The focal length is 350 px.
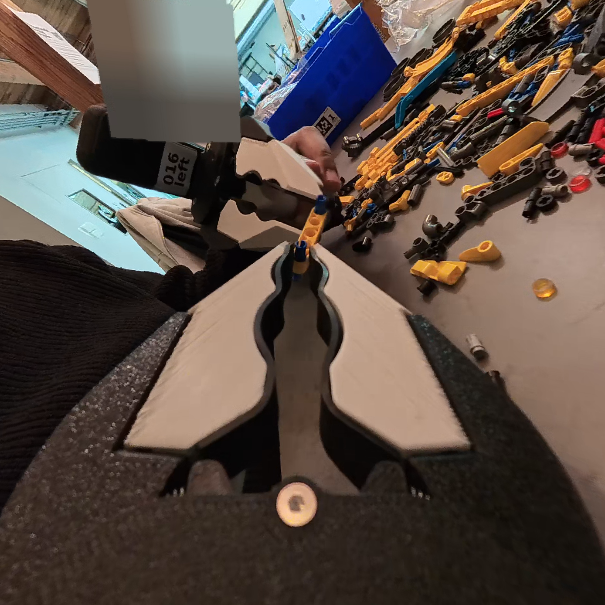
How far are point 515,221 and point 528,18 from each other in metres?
0.237

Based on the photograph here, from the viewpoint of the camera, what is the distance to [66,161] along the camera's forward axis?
457.7cm

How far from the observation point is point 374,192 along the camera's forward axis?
27.7cm

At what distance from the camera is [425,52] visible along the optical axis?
16.20 inches

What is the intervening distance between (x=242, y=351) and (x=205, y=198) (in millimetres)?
204

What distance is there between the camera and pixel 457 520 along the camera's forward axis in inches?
2.06

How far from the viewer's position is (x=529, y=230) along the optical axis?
0.167 metres

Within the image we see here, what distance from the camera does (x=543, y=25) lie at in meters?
0.244

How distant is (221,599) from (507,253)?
176mm

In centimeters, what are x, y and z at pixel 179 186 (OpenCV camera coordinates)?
(-9.8, -9.4, 27.4)

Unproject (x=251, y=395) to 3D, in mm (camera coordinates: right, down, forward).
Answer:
(-11, 19, 75)

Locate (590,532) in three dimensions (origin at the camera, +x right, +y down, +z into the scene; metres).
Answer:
(0.043, 0.034, 0.055)

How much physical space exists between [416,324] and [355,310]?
0.017 meters

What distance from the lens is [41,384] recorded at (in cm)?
25.2

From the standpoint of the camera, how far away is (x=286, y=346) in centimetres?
29.3

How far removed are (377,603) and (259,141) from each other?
219 millimetres

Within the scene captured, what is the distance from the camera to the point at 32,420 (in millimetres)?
221
